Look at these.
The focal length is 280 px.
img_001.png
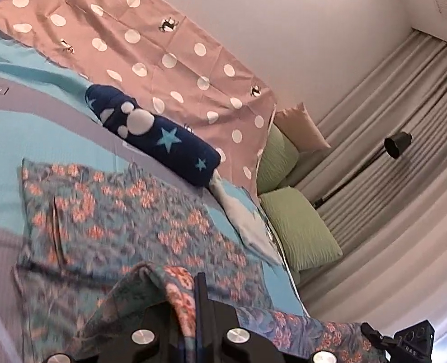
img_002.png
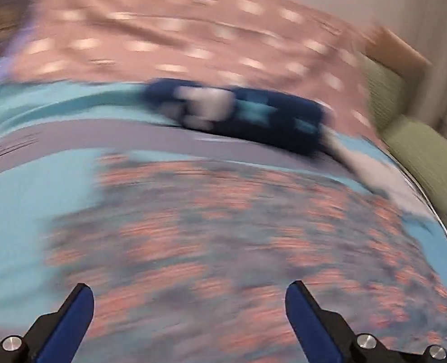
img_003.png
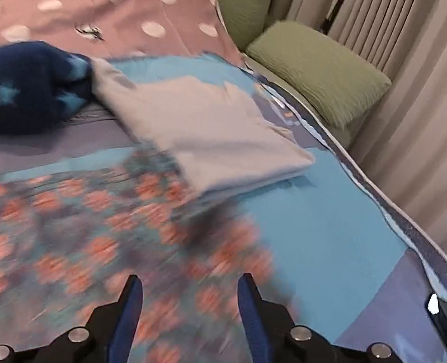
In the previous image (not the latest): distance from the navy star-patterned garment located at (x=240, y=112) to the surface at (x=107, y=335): 16 inches
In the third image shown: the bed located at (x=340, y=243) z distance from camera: 11 inches
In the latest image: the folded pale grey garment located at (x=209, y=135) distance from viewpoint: 11 inches
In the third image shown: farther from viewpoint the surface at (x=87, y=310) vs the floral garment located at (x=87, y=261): the floral garment located at (x=87, y=261)
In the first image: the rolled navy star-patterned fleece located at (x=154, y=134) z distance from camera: 24 inches
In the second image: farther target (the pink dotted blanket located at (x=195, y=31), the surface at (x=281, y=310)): the pink dotted blanket located at (x=195, y=31)
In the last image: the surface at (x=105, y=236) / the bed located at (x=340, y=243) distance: 10 inches
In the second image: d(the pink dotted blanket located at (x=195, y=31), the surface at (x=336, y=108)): 25 inches
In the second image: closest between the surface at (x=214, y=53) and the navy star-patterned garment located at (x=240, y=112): the navy star-patterned garment located at (x=240, y=112)
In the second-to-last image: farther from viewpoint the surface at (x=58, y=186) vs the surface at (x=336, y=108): the surface at (x=336, y=108)
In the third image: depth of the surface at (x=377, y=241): 15 inches
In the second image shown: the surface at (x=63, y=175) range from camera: 11 inches
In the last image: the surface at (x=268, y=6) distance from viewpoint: 45 inches
